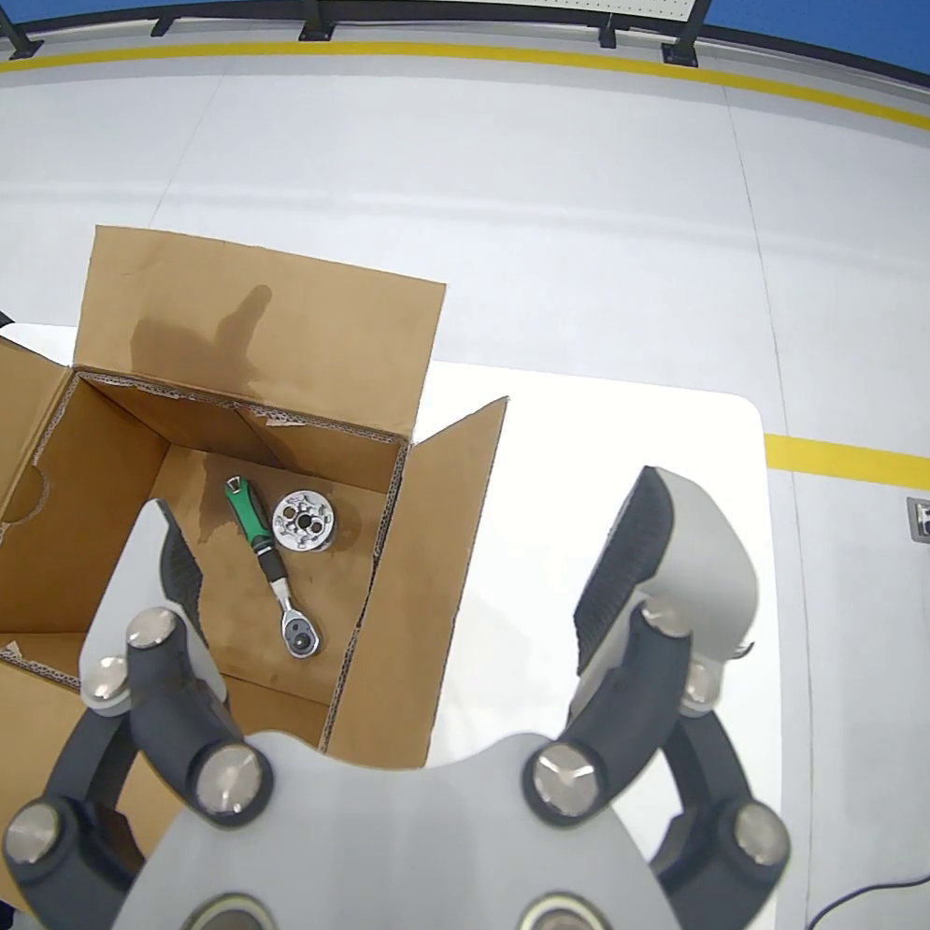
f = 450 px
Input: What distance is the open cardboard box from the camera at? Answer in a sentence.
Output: It's about 437 millimeters away.
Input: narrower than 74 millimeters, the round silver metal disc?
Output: yes
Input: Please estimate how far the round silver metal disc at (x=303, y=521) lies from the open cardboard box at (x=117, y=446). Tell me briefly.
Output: ~201 millimeters
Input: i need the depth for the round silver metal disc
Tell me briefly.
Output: Around 429 millimeters.
